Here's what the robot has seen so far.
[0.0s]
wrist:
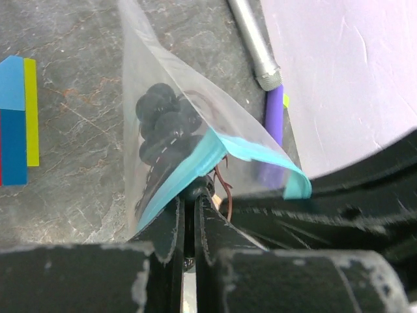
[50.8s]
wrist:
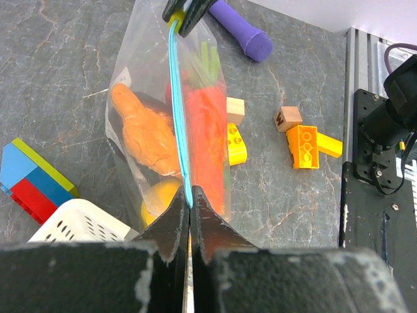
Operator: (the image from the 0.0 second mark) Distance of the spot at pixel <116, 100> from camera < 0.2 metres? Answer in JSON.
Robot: {"result": false}
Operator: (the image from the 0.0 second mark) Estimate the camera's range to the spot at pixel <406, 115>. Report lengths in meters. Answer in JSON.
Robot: {"result_m": 0.553}
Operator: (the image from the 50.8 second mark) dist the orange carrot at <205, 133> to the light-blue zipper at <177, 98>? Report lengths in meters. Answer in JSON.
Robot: {"result_m": 0.094}
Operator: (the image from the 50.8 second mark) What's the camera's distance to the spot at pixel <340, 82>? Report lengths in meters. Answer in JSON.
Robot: {"result_m": 0.557}
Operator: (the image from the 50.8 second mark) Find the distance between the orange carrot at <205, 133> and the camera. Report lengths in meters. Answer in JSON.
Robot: {"result_m": 0.246}
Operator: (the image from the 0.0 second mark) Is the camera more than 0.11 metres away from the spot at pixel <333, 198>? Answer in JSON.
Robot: {"result": true}
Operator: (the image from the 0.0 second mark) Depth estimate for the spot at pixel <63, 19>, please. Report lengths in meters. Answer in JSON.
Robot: {"result_m": 0.296}
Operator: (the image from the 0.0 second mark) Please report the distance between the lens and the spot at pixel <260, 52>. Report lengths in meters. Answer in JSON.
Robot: {"result_m": 0.532}
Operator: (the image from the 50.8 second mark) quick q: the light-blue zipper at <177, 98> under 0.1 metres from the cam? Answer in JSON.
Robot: {"result": false}
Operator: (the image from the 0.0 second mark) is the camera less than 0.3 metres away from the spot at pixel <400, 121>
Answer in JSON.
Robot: {"result": false}
